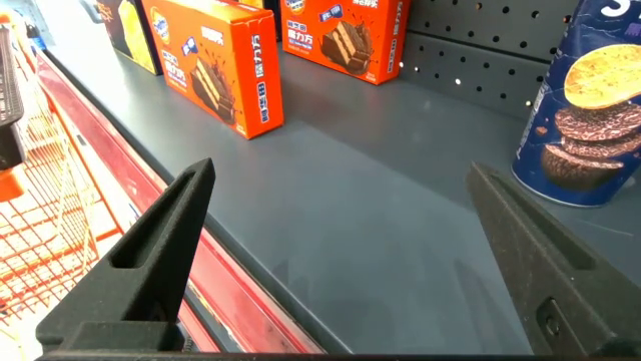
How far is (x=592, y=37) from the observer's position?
0.650ft

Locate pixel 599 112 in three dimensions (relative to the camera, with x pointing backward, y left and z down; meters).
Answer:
(-0.208, -0.177, -0.043)

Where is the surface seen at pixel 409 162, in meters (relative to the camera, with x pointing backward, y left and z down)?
(-0.282, -0.075, -0.015)

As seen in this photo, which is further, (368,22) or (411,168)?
(368,22)

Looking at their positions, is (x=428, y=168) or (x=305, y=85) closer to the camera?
(x=428, y=168)

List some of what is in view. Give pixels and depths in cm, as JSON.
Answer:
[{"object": "blue tub", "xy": [587, 111], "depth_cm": 21.2}, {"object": "red boxes", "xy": [215, 60], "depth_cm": 29.2}]

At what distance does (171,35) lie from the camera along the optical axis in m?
0.331

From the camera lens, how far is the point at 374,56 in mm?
396

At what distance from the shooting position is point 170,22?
321 millimetres

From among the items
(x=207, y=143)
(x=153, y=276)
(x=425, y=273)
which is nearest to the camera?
(x=153, y=276)

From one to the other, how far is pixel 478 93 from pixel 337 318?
1.007 ft

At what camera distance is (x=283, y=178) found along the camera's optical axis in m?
0.266

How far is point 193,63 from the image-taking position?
32.4cm

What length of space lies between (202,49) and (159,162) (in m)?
0.111

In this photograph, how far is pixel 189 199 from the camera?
0.097 m

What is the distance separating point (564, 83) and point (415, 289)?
0.169 metres

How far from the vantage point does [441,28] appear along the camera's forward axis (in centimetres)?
36.2

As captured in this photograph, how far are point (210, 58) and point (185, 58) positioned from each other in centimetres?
5.4
